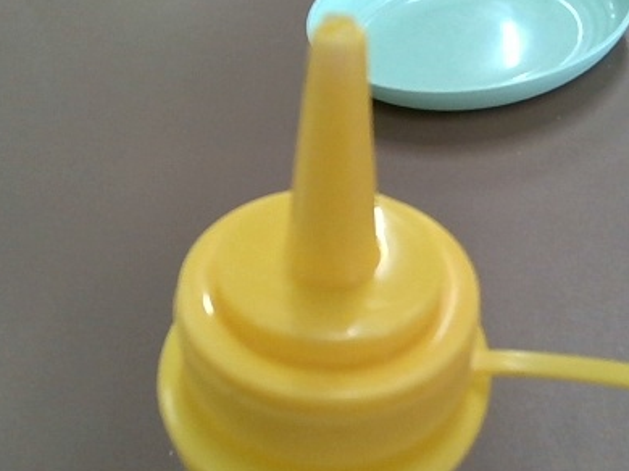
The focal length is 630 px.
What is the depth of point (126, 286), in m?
0.300
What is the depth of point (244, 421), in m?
0.072
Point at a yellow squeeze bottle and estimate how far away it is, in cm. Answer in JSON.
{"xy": [323, 394], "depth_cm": 6.7}
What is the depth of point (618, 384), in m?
0.222
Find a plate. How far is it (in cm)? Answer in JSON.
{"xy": [479, 18], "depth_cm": 39.9}
